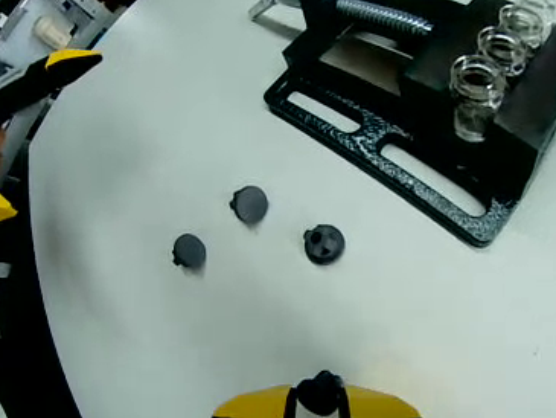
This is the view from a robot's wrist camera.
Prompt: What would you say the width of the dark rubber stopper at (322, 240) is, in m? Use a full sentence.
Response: The span of the dark rubber stopper at (322, 240) from edge to edge is 0.017 m.

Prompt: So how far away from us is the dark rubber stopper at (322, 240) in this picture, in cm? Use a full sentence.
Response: Measured from the camera, the dark rubber stopper at (322, 240) is 13.8 cm away.

